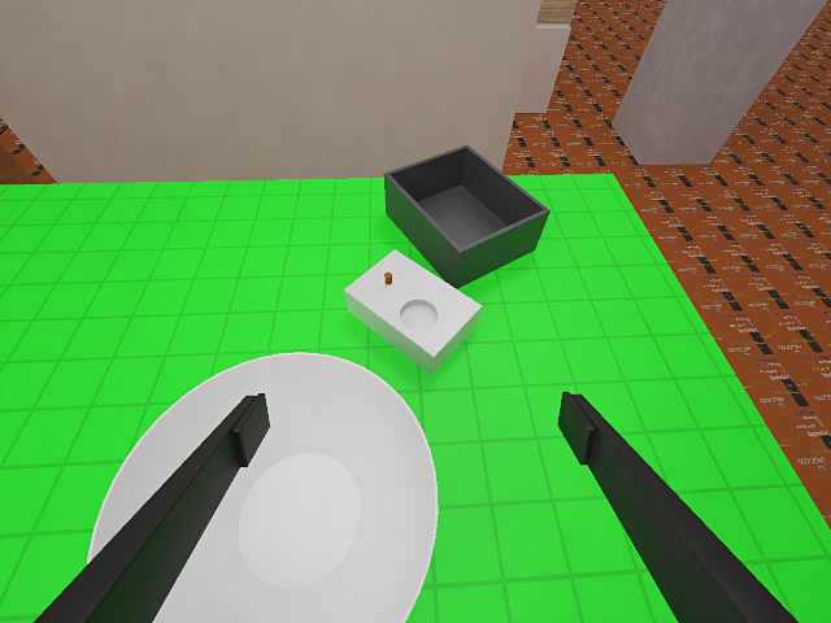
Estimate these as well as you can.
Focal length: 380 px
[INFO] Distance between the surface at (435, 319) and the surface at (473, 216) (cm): 12 centimeters
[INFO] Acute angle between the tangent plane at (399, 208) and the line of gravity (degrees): 0°
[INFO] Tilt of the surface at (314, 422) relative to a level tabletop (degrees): 52°
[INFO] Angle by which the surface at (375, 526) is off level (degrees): 52°
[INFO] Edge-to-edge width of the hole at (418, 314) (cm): 2 centimeters
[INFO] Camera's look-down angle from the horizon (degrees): 54°
